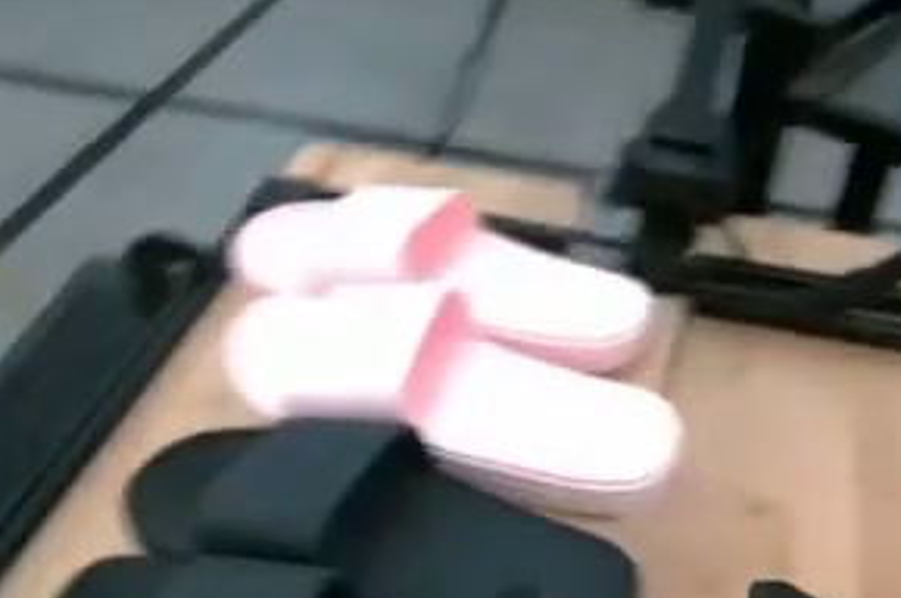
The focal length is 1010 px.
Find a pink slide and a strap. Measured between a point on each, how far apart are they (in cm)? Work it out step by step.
Pink slide: pixel (397, 232), depth ~ 56.8 cm
Strap: pixel (279, 496), depth ~ 42.1 cm
Gap across the image ~ 14.3 cm
Depth gap = 56.8 - 42.1 = 14.7 cm
Total distance = sqrt(gap across the image**2 + depth gap**2) = sqrt(14.3**2 + 14.7**2) = 20.5 cm
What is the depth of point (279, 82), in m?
2.860
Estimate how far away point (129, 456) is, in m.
0.707
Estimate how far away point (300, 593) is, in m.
0.399
